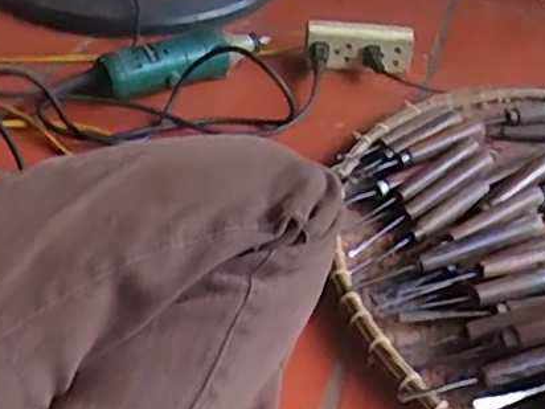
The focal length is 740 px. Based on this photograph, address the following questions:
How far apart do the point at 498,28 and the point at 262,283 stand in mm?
755

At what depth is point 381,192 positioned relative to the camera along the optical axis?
662mm

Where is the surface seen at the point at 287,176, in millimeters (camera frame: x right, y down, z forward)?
(10, -17, 462)

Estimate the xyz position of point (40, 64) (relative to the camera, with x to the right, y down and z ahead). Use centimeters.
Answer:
(-27.9, -16.9, 89.9)

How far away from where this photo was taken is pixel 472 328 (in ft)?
1.769

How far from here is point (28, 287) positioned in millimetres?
379

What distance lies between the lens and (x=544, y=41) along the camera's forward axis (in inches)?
38.68

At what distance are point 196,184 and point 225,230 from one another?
33 millimetres

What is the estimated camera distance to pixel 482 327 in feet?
1.762

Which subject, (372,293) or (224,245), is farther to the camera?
(372,293)

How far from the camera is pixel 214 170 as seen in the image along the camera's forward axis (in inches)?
17.44

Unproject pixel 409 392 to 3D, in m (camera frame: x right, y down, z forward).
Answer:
(0.090, 0.123, 0.493)

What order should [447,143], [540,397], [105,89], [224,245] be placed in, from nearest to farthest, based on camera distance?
[224,245] < [540,397] < [447,143] < [105,89]

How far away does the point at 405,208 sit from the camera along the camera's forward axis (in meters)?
0.648

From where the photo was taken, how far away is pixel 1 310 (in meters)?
0.371

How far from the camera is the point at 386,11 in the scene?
1.164m

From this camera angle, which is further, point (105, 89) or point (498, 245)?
point (105, 89)

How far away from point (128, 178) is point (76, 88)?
36.4 cm

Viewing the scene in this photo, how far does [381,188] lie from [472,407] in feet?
0.761

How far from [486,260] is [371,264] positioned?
0.312 feet

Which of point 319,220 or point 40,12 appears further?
point 40,12

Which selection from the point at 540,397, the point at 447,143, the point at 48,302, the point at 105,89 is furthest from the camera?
the point at 105,89

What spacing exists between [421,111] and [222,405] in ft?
1.480
